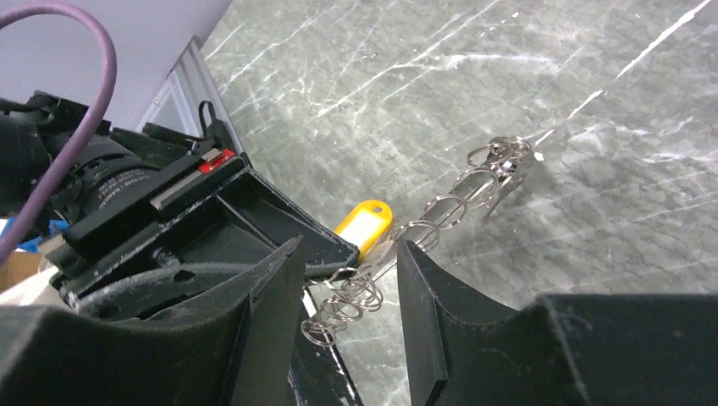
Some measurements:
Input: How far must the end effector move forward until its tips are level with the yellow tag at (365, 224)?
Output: Around 3.8 cm forward.
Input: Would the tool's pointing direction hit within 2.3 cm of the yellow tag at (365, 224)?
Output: no
